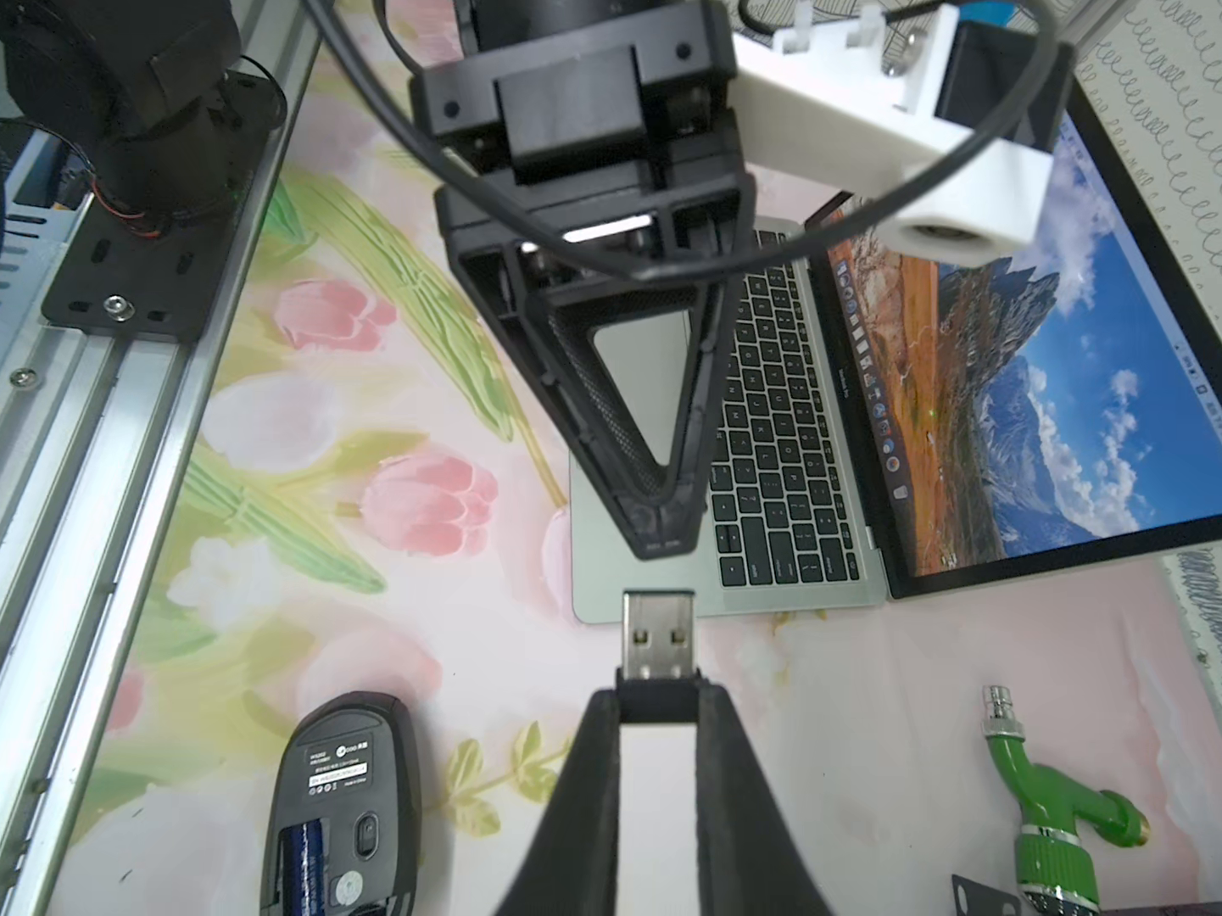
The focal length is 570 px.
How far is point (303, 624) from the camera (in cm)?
28.9
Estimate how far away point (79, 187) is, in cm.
34.6
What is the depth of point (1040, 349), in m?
0.335
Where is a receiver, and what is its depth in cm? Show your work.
Location: (661, 635)
Endpoints: (623, 637), (694, 634)
Size in the image = sqrt((694 - 623)^2 + (637 - 634)^2) = 71 px
True size ≈ 1.2 cm
Depth = focal length * true size / size in the image = 570 * 1.2 / 71 = 9.6 cm
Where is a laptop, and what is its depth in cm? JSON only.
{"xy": [1079, 408], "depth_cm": 31.5}
